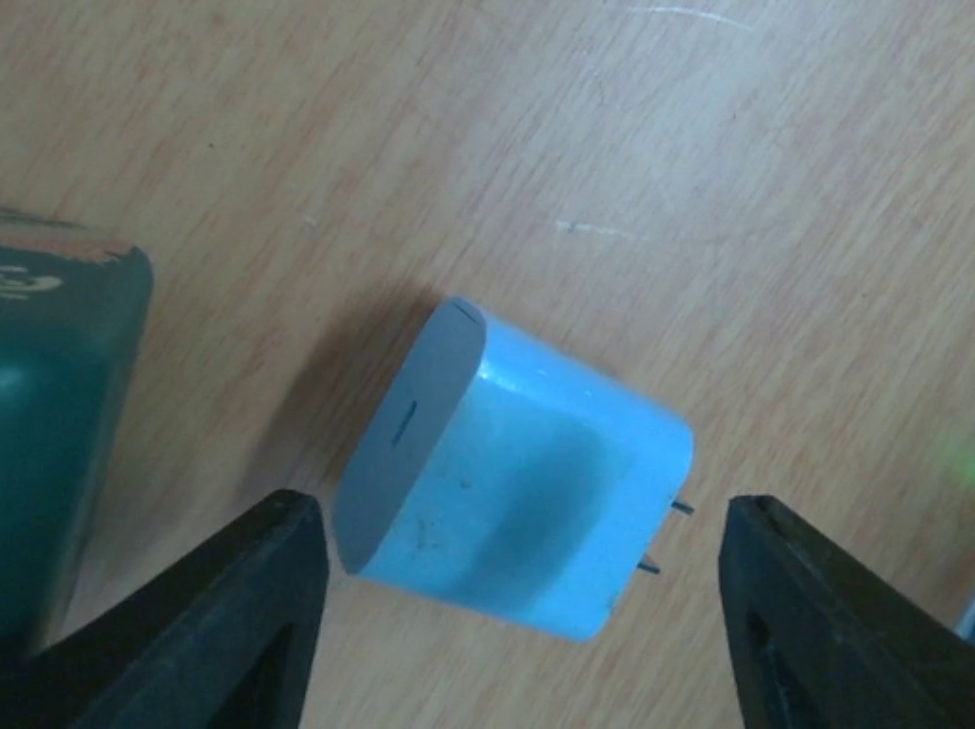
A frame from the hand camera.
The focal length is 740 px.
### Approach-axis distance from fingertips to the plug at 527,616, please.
7 millimeters

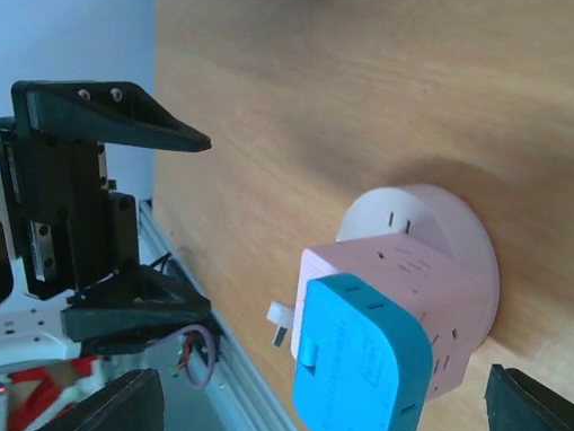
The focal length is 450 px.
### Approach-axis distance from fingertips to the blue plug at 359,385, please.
41 millimeters

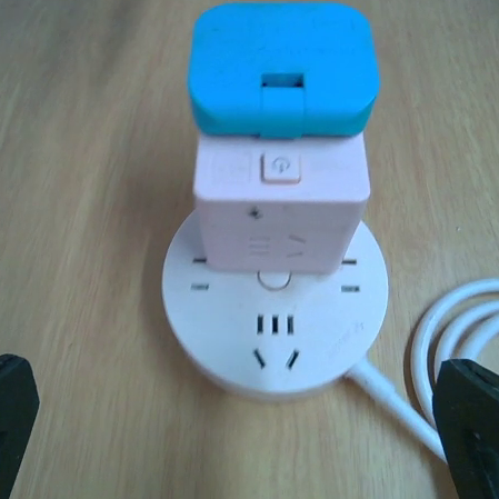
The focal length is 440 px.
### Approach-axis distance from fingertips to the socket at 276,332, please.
73 millimeters

